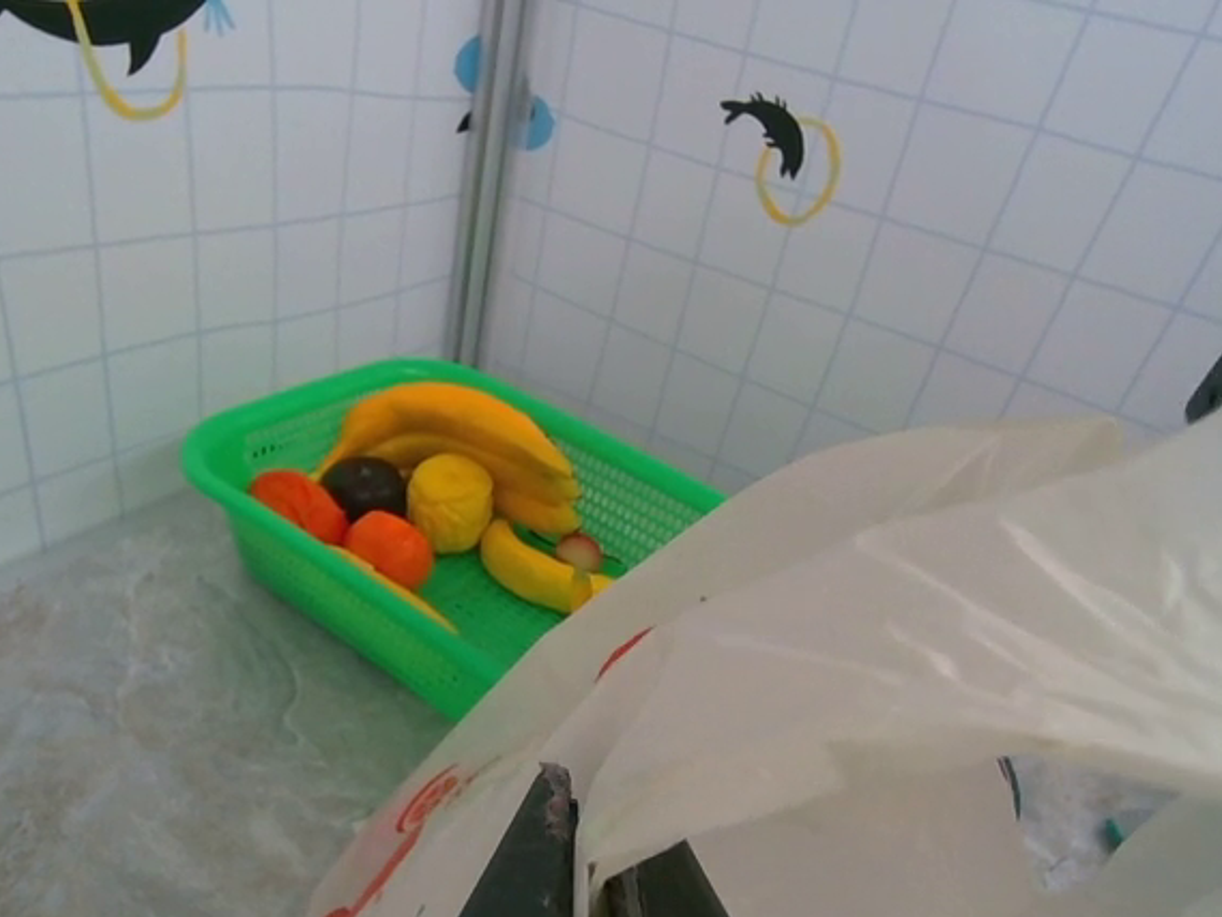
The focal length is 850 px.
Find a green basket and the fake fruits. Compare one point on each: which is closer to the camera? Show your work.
Green basket: at (323, 591), depth ≈ 51.3 cm
Fake fruits: at (452, 497), depth ≈ 61.2 cm
Compare the depths: 51.3 < 61.2
Answer: green basket
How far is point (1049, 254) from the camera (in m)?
0.606
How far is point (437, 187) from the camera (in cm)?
78.3
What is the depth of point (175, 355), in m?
0.625
